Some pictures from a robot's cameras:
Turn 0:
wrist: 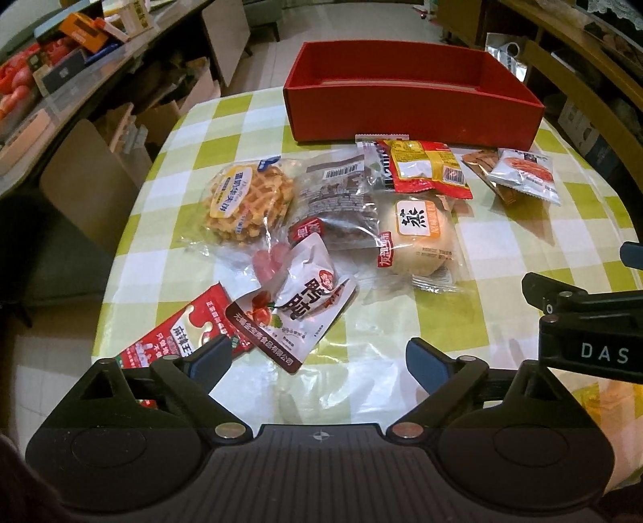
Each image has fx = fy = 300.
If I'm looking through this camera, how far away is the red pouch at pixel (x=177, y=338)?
Approx. 21 cm.
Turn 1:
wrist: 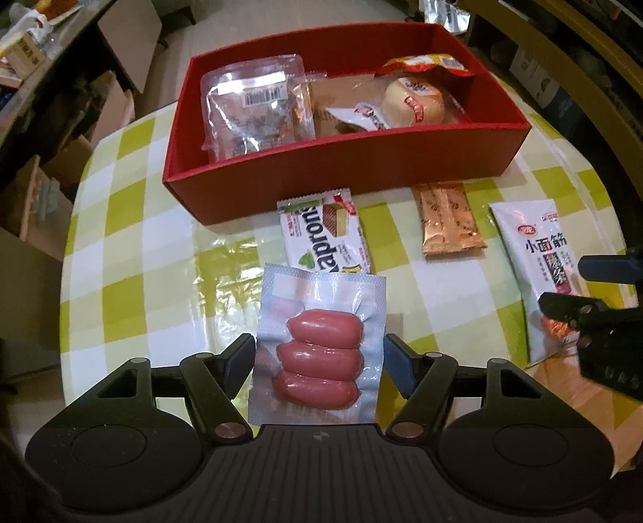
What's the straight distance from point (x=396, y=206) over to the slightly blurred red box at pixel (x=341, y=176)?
Approx. 5 cm.
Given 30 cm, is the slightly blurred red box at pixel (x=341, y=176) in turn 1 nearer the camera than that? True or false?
True.
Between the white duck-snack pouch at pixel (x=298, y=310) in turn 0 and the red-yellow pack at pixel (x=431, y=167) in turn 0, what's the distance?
Approx. 16 cm.
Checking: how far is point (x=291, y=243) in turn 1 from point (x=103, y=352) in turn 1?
Approx. 20 cm.
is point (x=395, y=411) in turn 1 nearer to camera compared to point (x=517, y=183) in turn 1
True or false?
True.
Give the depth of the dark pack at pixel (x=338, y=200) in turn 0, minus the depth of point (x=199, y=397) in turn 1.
16 cm.
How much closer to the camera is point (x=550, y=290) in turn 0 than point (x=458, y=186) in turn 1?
11 cm.
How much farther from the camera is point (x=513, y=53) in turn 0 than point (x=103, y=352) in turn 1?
39 cm.
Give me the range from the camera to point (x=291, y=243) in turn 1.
Approx. 22 cm.
